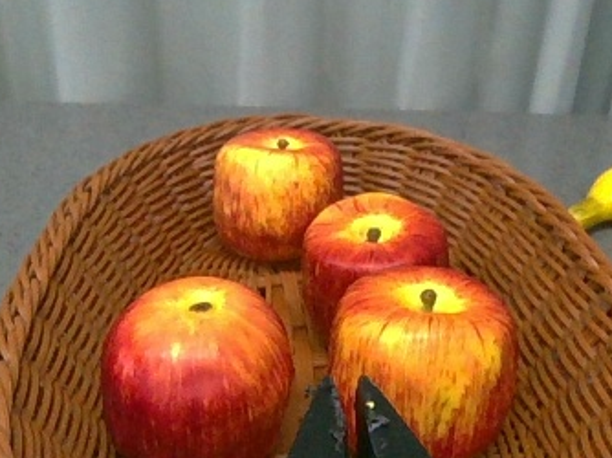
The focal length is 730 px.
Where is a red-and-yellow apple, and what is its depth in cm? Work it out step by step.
Position in the image: (198, 363)
Endpoints: (101, 384), (290, 384)
Size in the image = 290 - 101 = 189 px
Actual size ~ 6.4 cm
Distance = focal length * actual size / size in the image = 730 * 6.4 / 189 = 24.7 cm
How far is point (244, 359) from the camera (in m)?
0.24
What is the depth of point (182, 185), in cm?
41.5
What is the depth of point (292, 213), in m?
0.37
